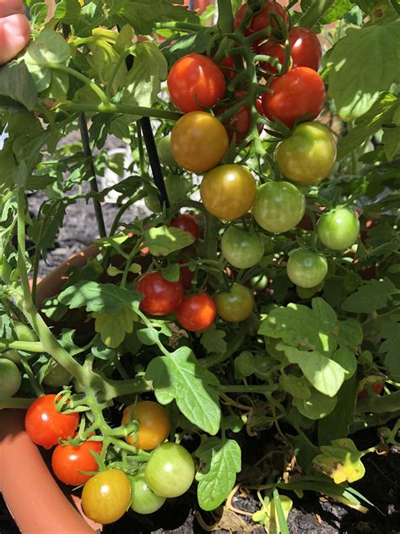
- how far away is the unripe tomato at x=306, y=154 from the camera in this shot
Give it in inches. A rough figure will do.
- 14 in.
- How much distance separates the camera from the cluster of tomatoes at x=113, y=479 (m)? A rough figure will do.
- 0.39 m.
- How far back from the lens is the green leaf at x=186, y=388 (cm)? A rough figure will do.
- 38 cm.
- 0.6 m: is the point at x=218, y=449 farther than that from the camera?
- No.
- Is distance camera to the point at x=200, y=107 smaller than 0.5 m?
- Yes.
